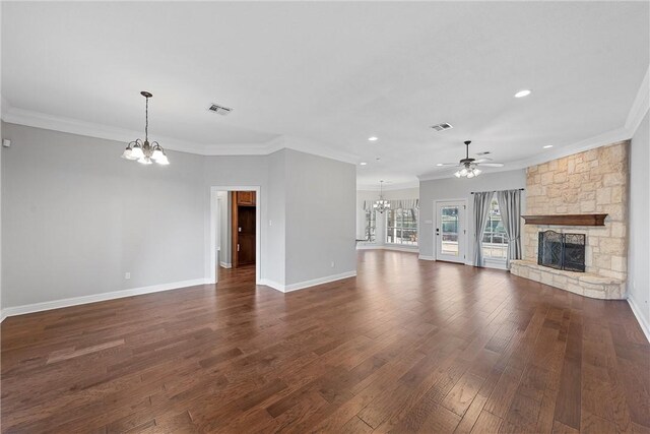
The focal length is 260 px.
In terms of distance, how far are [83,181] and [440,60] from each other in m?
5.55

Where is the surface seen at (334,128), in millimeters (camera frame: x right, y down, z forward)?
(168, -1535, 4453)

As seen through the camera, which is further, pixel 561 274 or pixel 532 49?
pixel 561 274

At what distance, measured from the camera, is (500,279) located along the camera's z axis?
623 cm

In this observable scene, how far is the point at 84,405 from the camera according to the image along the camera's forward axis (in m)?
2.00

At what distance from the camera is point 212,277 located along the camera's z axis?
221 inches

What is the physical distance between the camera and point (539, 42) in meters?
2.26

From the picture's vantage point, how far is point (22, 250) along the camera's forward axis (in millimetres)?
3818

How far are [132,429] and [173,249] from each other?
391 cm

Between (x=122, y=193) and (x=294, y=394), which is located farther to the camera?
(x=122, y=193)

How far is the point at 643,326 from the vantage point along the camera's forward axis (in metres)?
3.35

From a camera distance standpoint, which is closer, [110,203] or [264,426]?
[264,426]

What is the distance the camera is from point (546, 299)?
4625mm

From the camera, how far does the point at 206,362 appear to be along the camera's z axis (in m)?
2.59

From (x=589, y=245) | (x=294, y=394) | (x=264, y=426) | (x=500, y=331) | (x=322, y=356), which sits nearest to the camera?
(x=264, y=426)

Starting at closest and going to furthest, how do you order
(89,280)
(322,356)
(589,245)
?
1. (322,356)
2. (89,280)
3. (589,245)

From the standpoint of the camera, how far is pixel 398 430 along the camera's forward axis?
1751mm

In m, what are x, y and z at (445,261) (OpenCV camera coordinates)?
(4.12, 1.53, 8.77)

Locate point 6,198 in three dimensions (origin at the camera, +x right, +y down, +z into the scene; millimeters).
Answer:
(-4602, -264, 3705)

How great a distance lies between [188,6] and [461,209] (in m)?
8.74

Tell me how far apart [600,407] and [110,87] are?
5.71m

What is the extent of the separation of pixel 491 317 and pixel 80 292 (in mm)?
6488

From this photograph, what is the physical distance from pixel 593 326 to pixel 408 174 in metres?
6.42
